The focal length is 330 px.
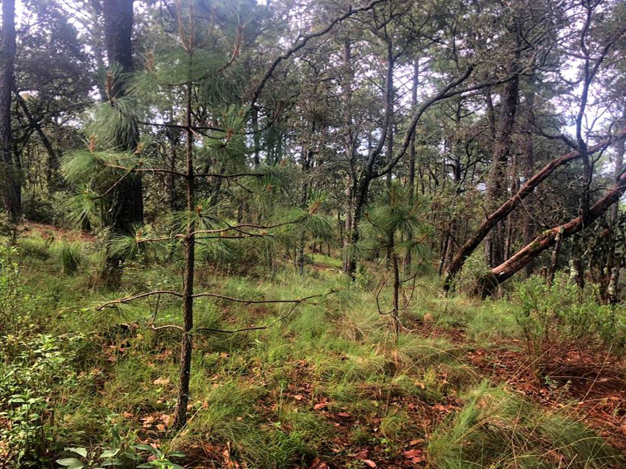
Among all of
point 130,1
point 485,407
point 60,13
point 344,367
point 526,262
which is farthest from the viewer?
point 60,13

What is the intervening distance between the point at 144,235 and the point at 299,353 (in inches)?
80.9

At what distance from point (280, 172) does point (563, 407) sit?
117 inches

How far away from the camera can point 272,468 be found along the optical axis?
2.07 metres

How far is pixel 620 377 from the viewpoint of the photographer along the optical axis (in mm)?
3577

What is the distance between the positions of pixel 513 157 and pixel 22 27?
1762 cm

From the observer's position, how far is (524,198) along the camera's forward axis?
721 centimetres

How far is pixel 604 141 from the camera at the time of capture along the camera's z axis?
602 cm

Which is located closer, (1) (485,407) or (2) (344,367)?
(1) (485,407)

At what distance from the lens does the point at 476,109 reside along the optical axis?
1486cm

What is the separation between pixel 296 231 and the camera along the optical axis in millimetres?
2221

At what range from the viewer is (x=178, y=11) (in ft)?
5.90

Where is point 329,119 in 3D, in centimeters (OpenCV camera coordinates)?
(46, -334, 969)

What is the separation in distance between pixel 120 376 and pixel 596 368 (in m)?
4.68

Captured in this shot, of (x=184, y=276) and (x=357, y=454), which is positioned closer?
(x=357, y=454)

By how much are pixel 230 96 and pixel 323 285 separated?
4.00 meters

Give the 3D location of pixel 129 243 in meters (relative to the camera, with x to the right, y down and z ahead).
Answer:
(-1.15, 0.06, 2.06)

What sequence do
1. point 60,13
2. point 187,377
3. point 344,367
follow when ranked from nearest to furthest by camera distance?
point 187,377 < point 344,367 < point 60,13

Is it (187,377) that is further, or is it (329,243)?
(329,243)

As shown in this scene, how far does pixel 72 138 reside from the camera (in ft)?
9.71

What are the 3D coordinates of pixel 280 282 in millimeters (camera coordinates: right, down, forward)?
(-618, 899, 6205)

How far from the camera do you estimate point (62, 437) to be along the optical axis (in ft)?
6.53

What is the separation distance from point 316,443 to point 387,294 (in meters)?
3.86
